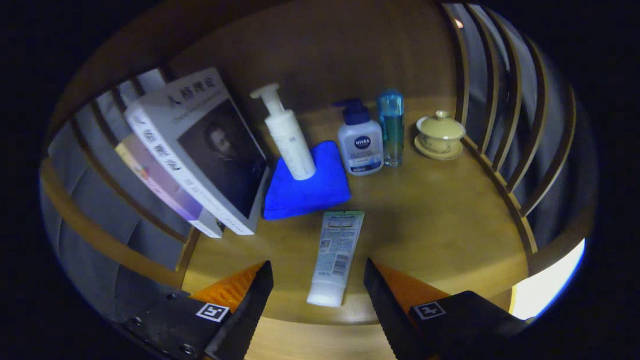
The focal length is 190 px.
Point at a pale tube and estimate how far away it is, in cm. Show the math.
Position in the image: (335, 256)
Opposite edges: (317, 254), (352, 261)
Span in the image = sqrt((352 - 317)^2 + (261 - 254)^2) = 36 px
Real span ≈ 3.9 cm
Depth = focal length * real span / span in the image = 190 * 3.9 / 36 = 20.6 cm
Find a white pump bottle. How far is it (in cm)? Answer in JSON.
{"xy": [286, 133], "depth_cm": 24.8}
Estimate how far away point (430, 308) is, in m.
0.06
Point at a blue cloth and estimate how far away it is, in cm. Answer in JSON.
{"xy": [306, 183], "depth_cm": 29.5}
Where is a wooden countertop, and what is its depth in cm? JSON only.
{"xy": [439, 228], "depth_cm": 20.3}
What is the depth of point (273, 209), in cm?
27.9
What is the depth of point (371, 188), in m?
0.28
